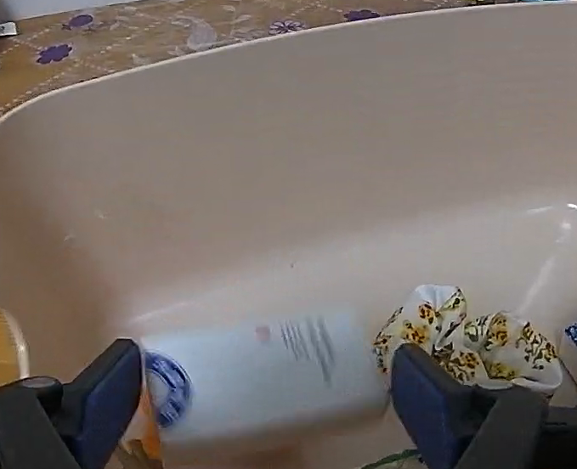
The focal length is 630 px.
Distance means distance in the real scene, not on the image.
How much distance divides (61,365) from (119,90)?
104mm

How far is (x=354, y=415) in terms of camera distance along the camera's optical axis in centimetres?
14.6

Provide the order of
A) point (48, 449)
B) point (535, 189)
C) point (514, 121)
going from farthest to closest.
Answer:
point (535, 189) → point (514, 121) → point (48, 449)

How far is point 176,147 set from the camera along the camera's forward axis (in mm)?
237

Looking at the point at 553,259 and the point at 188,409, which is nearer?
the point at 188,409

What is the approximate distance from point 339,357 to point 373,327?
0.416 feet

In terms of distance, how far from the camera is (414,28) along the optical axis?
23.7 centimetres

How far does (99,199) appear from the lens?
0.775 feet

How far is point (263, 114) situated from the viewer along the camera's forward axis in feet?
0.792

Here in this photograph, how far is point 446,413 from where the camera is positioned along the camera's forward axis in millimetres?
109

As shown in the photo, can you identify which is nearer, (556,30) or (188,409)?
(188,409)

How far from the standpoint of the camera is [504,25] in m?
0.247

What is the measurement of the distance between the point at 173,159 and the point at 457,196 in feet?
0.464

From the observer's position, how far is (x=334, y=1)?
51.2 centimetres

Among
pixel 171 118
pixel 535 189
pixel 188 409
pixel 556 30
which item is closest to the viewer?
pixel 188 409

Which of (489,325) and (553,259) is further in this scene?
(553,259)

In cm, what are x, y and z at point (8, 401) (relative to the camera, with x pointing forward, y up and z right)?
(9.3, -2.7, -4.5)

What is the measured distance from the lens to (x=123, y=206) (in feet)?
0.799

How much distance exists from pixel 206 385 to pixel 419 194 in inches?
6.95

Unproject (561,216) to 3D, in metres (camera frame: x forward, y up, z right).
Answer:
(0.312, 0.008, 0.143)

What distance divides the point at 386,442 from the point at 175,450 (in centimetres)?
11.7

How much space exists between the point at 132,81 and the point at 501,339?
6.66 inches

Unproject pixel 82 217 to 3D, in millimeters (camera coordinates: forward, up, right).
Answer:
(237, 6, -80)
